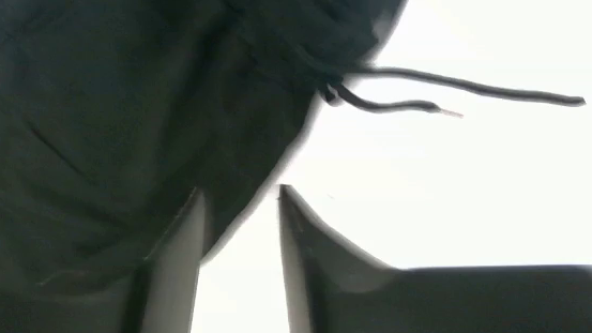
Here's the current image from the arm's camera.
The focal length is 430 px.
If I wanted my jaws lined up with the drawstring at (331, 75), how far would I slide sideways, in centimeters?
right: 4.8 centimeters
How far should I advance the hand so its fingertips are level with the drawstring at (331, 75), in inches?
approximately 3.9 inches
